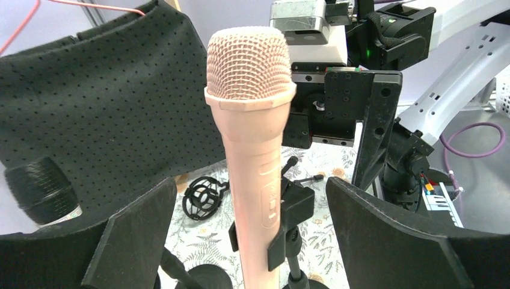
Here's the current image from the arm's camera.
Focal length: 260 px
Operator: Could you work out how far sideways the hand has to go to line up with the black microphone?
Robot: 202 millimetres to the left
Operator: The black microphone — how far ahead of the fingertips along the approach axis?
Robot: around 44 millimetres
Operator: How far is the peach-pink mic from where the picture was taken?
Robot: around 123 millimetres
